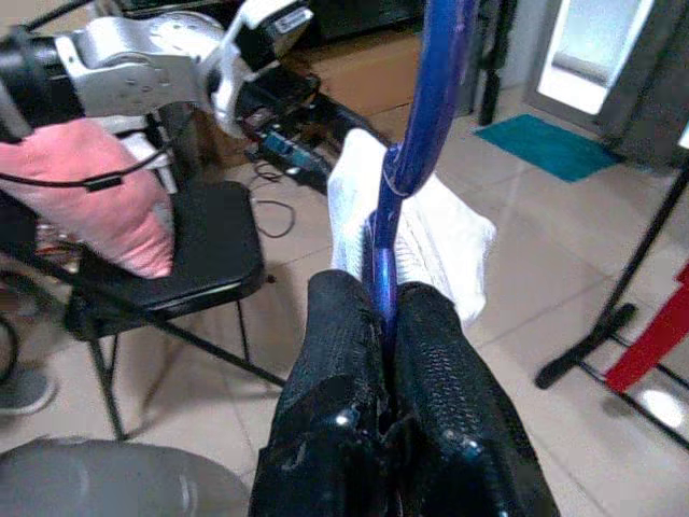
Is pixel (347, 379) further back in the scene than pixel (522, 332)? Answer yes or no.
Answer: No
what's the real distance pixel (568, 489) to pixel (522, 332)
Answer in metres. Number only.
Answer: 0.337
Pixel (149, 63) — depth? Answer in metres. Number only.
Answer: 0.299
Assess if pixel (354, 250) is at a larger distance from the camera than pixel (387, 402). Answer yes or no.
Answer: Yes
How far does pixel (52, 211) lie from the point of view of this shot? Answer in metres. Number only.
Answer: 0.729
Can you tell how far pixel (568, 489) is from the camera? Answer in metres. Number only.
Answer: 0.832
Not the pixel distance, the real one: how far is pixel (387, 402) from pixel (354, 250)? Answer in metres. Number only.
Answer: 0.060
